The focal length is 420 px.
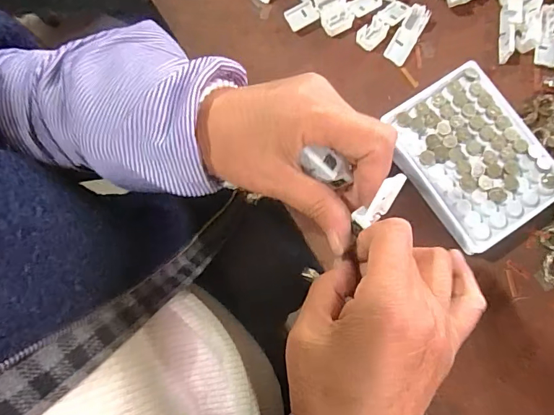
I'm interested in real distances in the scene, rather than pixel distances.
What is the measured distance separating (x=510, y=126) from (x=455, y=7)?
0.137 metres

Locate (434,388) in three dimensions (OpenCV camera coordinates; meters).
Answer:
(0.083, 0.095, 0.205)

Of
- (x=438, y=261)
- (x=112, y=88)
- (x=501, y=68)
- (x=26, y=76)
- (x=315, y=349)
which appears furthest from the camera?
(x=501, y=68)

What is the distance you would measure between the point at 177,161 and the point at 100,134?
0.170 ft

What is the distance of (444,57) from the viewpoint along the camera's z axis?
1.242 ft

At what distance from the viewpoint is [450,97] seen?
32.8 centimetres

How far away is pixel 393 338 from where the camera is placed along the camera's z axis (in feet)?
0.600

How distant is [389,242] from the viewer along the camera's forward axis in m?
0.204

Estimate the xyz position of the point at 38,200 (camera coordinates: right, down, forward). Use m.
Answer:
(-0.130, -0.003, 0.246)

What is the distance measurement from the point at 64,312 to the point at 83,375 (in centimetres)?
3.7

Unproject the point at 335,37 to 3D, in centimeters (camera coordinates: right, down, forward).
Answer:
(5.5, -15.4, 38.8)

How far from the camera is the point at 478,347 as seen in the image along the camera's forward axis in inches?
12.10

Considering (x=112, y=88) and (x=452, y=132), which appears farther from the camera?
(x=452, y=132)

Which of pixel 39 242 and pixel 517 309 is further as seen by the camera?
pixel 517 309

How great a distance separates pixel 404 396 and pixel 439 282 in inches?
2.66

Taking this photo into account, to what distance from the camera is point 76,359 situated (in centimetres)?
23.8

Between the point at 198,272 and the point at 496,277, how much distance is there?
25.4 centimetres

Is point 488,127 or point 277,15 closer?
point 488,127

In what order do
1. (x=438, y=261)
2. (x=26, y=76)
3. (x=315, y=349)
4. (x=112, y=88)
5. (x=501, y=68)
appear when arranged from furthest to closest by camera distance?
(x=501, y=68) > (x=26, y=76) > (x=112, y=88) > (x=438, y=261) > (x=315, y=349)

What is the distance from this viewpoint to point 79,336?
0.805 ft

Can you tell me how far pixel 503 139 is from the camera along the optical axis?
0.317 meters

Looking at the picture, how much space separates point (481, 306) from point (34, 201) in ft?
0.848

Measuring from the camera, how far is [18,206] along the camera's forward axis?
23.6cm
